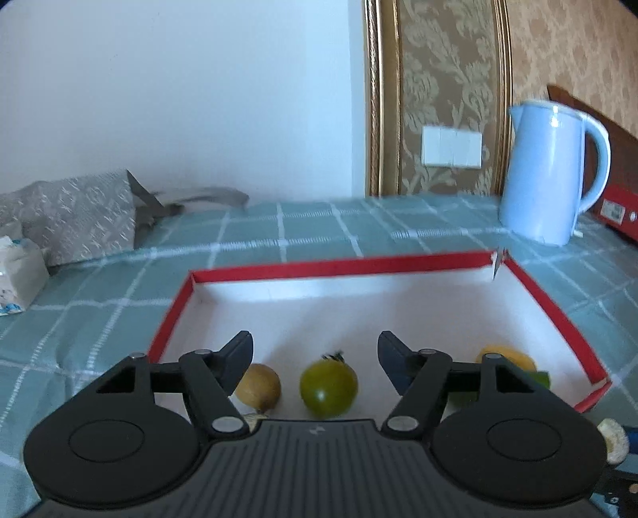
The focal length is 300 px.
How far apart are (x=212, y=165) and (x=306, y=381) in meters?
0.60

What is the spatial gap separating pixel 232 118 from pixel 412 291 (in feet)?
1.80

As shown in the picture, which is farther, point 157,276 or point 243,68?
point 243,68

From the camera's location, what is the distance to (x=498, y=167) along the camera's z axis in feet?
2.15

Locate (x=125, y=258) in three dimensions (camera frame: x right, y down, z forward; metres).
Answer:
(-0.272, -0.010, 0.362)

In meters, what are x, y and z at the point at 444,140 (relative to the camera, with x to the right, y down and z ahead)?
(0.294, -0.287, 0.602)

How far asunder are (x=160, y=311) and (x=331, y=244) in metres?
0.23

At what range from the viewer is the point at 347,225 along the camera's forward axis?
443 mm

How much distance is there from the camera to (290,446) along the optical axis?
0.05m

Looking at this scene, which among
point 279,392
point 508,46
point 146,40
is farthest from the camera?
point 508,46

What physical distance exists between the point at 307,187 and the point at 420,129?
0.30m

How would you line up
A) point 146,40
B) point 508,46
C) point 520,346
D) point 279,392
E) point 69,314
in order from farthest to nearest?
point 508,46, point 146,40, point 69,314, point 520,346, point 279,392

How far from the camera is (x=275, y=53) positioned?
53.6cm

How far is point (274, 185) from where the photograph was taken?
0.68 m

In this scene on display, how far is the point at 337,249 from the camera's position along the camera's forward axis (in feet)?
1.23

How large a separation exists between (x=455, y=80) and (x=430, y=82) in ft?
0.24

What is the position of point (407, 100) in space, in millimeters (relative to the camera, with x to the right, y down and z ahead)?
(195, -354, 552)

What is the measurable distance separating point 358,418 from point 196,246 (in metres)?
0.32

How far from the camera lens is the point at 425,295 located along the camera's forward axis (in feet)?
0.90

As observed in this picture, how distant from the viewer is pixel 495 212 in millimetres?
504

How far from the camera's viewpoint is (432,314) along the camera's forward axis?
24.8cm

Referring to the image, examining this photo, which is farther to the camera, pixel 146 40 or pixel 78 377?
pixel 146 40
